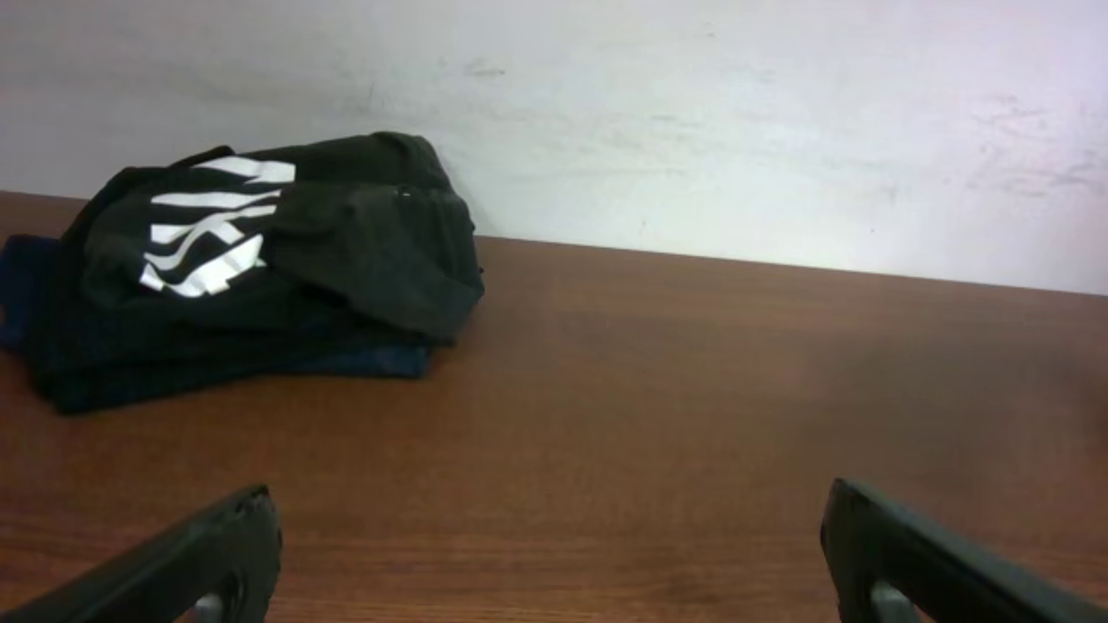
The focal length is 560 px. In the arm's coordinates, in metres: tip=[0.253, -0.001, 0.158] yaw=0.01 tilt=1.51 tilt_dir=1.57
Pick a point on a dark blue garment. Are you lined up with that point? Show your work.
Dark blue garment: pixel (374, 360)
Where the gripper would land if lowered vertically: below the picture
Offset right in the picture: about -0.106 m
Offset up in the picture: about 0.250 m
Picture right, in the arm's axes = (cos(yaw), sin(yaw)) = (cos(0.01), sin(0.01)) = (1.000, 0.010)
Picture up, in the arm's axes = (-sin(yaw), cos(yaw)) = (-0.010, 1.000)
Move = offset right * picture right + offset up * picture up = -0.106 * (1.000, 0.010) + 0.250 * (-0.010, 1.000) = (-0.108, 0.249) m
Target = tip + move = (0.253, -0.001) + (-0.108, 0.249) = (0.145, 0.248) m
Distance to move = sqrt((-0.108)^2 + 0.249^2) = 0.271 m
Lined up (within 0.02 m)? 0.271 >= 0.02, so no
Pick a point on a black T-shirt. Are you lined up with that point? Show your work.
Black T-shirt: pixel (260, 251)
Where the gripper would land if lowered vertically: below the picture
Offset right in the picture: about -0.179 m
Offset up in the picture: about 0.263 m
Picture right, in the arm's axes = (cos(yaw), sin(yaw)) = (cos(0.01), sin(0.01)) = (1.000, 0.010)
Picture up, in the arm's axes = (-sin(yaw), cos(yaw)) = (-0.010, 1.000)
Move = offset right * picture right + offset up * picture up = -0.179 * (1.000, 0.010) + 0.263 * (-0.010, 1.000) = (-0.182, 0.261) m
Target = tip + move = (0.253, -0.001) + (-0.182, 0.261) = (0.071, 0.260) m
Distance to move = sqrt((-0.182)^2 + 0.261^2) = 0.318 m
Lined up (within 0.02 m)? 0.318 >= 0.02, so no
